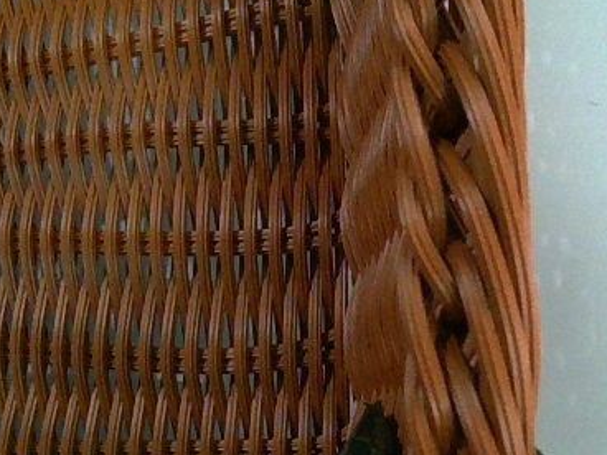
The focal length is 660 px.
1. Determine whether the gripper is lined up with the basket at (193, 188) to a tolerance of 0.9 inches.
No
2. gripper pushed 0.97 inches where it points... still short of the basket at (193, 188)?
Yes
